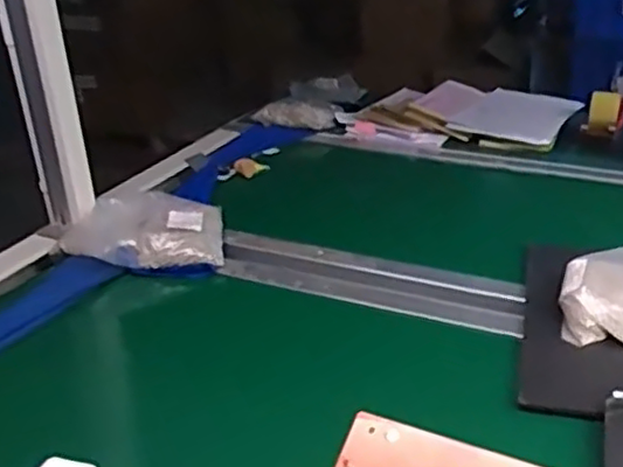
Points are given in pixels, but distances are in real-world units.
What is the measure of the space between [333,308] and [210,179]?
460mm

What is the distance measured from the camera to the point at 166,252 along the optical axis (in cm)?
105.4

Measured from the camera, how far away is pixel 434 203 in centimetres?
135.5

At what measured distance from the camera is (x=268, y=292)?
101.5 centimetres

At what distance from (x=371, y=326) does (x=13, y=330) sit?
0.44m

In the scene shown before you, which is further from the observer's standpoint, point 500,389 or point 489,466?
point 500,389

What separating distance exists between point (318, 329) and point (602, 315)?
35.3cm

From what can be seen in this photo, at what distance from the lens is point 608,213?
4.087 ft

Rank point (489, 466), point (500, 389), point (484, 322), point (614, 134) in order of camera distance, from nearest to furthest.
point (489, 466)
point (500, 389)
point (484, 322)
point (614, 134)

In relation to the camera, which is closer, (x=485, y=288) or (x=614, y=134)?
(x=485, y=288)

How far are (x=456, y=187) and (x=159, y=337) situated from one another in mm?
637

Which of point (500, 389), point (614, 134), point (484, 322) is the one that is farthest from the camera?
point (614, 134)

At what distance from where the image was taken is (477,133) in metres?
1.43

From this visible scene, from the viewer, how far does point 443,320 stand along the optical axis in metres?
0.91

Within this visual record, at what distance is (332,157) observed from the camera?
4.750 feet

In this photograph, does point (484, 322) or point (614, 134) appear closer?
point (484, 322)

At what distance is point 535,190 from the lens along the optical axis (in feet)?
4.30

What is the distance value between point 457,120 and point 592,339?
30.20 inches

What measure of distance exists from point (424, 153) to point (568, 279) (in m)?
0.59

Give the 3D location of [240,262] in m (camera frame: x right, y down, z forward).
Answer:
(-0.100, 0.041, 1.068)

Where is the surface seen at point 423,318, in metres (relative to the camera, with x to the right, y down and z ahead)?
(0.144, 0.107, 0.917)

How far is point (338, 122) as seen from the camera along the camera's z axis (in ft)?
5.08

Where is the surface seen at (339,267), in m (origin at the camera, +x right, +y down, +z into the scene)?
(0.042, 0.048, 1.032)
